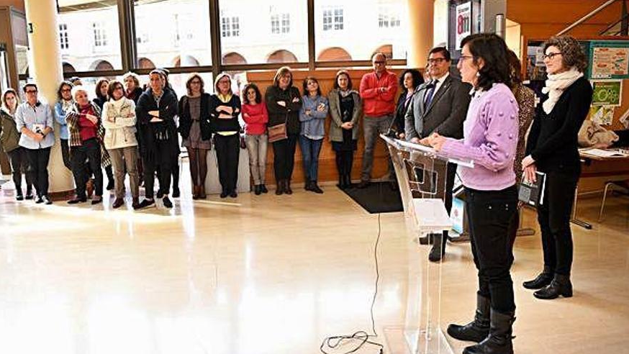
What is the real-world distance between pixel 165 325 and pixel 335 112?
4153mm

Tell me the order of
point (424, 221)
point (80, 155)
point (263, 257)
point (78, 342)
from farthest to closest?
point (80, 155) → point (263, 257) → point (78, 342) → point (424, 221)

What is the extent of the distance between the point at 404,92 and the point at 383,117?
0.42 metres

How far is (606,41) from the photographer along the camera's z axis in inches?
223

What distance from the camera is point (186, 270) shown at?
13.9 feet

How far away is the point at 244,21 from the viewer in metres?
8.44

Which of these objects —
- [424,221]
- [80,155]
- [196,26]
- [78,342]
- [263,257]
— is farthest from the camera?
[196,26]

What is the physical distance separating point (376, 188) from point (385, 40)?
2.74 metres

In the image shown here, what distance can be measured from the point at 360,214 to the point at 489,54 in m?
3.52

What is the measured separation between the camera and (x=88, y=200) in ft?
21.9

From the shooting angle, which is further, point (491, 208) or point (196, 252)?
point (196, 252)

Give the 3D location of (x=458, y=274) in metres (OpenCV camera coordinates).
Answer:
(1.03, 0.70, 4.04)

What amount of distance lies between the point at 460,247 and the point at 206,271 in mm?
2068

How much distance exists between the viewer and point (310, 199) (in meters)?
6.55

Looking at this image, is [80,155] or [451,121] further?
[80,155]

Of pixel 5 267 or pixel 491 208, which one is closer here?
pixel 491 208

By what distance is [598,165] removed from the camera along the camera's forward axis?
6051mm

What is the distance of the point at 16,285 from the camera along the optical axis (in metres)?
4.05

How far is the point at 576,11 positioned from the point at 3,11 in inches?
313

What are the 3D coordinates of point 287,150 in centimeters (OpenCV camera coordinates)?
(-33, -32, 692)

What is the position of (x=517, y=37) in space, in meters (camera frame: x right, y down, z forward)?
(1.98, -1.37, 5.48)

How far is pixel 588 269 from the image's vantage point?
4.08m

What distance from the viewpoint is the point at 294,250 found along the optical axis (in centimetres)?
467
